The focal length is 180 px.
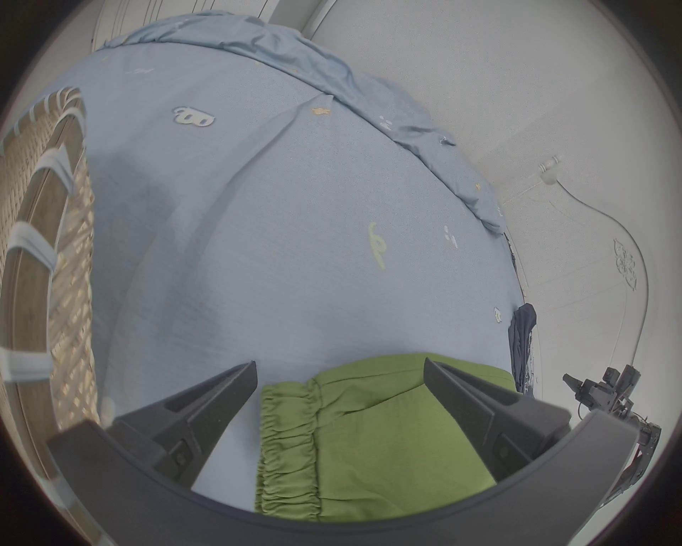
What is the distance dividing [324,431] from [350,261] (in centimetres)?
12.0

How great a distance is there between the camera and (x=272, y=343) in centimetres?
9.8

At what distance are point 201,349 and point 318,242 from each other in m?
0.104

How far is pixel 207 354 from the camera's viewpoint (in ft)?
0.253

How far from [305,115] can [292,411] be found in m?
0.313

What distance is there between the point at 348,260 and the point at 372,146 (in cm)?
23.3

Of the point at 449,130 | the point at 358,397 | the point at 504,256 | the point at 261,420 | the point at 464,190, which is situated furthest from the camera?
the point at 449,130

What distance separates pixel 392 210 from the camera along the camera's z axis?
216mm

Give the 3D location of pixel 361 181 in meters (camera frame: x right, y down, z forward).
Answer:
(0.025, -0.109, 0.205)

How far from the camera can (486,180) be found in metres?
0.617

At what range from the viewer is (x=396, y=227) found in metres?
0.206

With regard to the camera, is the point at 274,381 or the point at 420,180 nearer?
the point at 274,381

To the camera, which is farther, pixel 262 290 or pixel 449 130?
pixel 449 130

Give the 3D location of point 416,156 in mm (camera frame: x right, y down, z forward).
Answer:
(187, -283, 384)

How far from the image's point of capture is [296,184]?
0.149 metres

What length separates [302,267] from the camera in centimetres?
12.5

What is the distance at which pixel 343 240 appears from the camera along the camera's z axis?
6.08 inches

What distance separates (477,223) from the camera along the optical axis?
0.490 m

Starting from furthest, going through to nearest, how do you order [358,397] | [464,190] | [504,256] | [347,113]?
1. [504,256]
2. [464,190]
3. [347,113]
4. [358,397]

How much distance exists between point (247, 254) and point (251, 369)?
0.067 meters

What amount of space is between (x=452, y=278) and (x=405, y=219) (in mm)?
111

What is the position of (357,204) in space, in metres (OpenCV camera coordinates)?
(0.018, -0.070, 0.182)

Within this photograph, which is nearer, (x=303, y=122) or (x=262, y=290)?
(x=262, y=290)
